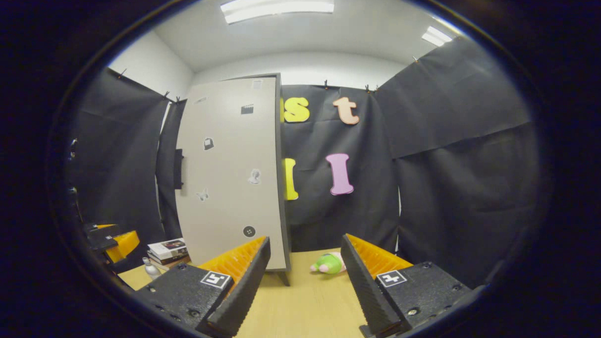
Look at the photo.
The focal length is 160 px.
which one is more distant the surface at 187,216 or the surface at 219,89

surface at 219,89

depth from camera for the surface at 328,154
(in inches) Digits only.

42.5

Depth of the cabinet at pixel 232,172 from the viewer in inches? Digits only.

18.5

In terms of depth, which comes first from the camera: the surface at 397,197 or the surface at 410,216?

surface at 410,216

Give me the range from the camera to the surface at 247,93. (in inches) Digits only.

20.5

